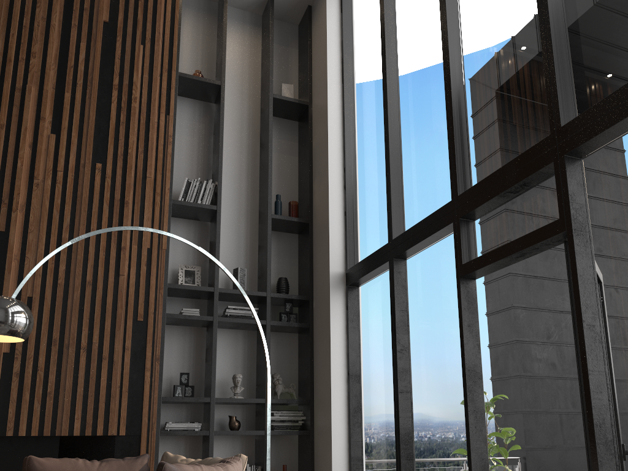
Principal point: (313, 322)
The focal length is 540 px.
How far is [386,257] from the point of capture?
4.34 metres

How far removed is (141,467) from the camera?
11.4 ft

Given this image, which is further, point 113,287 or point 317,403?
point 317,403

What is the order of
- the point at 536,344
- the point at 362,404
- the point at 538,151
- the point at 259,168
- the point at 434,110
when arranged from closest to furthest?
the point at 538,151 < the point at 434,110 < the point at 362,404 < the point at 259,168 < the point at 536,344

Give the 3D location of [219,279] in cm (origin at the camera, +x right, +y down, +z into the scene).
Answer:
(-95, -43, 540)

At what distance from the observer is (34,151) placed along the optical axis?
4.52 metres

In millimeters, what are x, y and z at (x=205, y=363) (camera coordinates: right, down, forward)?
(-1042, 390, 5167)

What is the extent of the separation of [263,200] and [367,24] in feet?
6.50

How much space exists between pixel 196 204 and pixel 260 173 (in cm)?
97

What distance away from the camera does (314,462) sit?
16.6 ft

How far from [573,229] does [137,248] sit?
11.5ft

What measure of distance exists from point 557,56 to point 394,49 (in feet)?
7.12

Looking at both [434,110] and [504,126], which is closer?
[504,126]

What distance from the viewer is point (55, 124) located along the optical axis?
4.63m

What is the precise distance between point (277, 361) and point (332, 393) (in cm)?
89

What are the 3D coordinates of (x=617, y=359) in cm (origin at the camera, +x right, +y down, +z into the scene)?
(138, 17, 244)

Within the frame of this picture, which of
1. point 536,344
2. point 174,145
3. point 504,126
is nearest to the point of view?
point 504,126

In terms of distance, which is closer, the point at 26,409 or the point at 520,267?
the point at 26,409

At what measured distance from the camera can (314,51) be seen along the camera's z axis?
5.87 metres

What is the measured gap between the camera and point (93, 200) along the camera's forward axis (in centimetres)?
461

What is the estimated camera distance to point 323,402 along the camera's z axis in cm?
494

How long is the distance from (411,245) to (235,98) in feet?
10.1

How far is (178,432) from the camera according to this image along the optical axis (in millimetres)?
4656
